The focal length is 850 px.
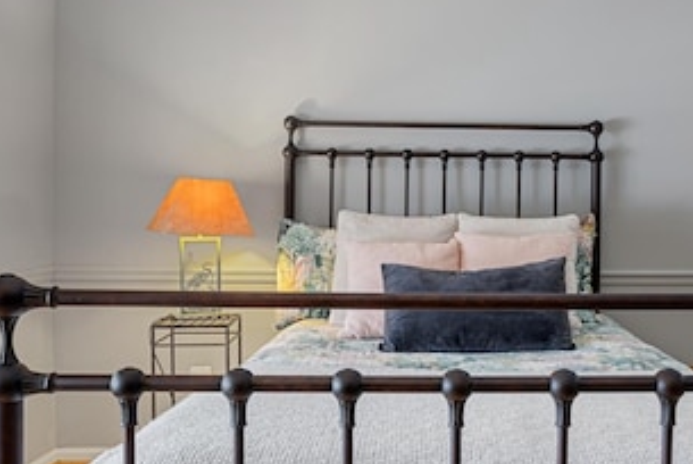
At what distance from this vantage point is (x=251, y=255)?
12.4 feet

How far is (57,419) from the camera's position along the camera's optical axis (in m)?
3.90

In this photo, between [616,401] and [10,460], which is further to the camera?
[616,401]

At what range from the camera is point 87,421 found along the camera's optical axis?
388 centimetres

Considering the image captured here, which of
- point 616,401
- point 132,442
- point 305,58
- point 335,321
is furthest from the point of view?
point 305,58

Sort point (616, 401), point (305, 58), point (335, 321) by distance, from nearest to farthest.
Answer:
point (616, 401) < point (335, 321) < point (305, 58)

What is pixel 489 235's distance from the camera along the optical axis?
3.14 m

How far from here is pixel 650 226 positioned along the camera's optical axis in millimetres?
3591

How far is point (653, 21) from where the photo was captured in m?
3.56

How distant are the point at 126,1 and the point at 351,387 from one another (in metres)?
2.89

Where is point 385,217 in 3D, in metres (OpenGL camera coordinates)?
(0.16, 0.06, -3.42)

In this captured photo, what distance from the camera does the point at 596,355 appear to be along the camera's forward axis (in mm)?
2378

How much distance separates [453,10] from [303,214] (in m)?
1.10

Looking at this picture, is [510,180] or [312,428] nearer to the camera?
[312,428]

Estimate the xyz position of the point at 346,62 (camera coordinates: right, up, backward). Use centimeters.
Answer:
(1, 73, -369)

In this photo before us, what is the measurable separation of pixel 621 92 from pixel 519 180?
604mm

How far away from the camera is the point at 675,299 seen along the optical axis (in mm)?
1312

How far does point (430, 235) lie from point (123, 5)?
5.53 ft

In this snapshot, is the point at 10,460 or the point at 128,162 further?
the point at 128,162

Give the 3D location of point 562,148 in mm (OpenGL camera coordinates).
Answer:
(947, 364, -3618)

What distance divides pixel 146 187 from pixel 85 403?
0.96 m

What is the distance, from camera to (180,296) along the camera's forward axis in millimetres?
1424

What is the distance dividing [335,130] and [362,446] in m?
2.36
